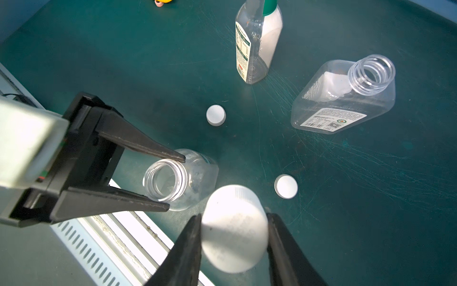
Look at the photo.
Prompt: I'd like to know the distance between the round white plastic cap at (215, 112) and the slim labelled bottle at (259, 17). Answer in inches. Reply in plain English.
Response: The estimated distance from the slim labelled bottle at (259, 17) to the round white plastic cap at (215, 112) is 6.7 in.

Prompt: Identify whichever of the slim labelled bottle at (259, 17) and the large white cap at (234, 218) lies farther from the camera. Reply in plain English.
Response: Ranking the slim labelled bottle at (259, 17) and the large white cap at (234, 218) by depth, the farther comes out as the slim labelled bottle.

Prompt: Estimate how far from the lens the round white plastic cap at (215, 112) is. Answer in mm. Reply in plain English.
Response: The depth of the round white plastic cap at (215, 112) is 333 mm.

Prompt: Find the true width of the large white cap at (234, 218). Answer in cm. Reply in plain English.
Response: To grasp the large white cap at (234, 218), the gripper must open about 3.4 cm.

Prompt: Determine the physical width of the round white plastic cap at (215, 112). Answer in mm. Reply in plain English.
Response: Edge to edge, the round white plastic cap at (215, 112) spans 40 mm.

